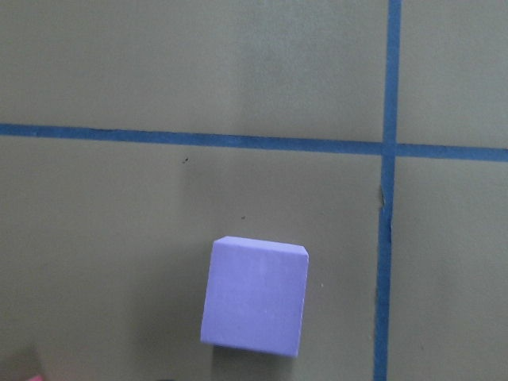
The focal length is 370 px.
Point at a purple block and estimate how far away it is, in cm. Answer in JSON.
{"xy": [256, 277], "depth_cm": 22.3}
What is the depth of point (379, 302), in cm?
27.5
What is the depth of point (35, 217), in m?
0.297
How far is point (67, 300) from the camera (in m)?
0.290
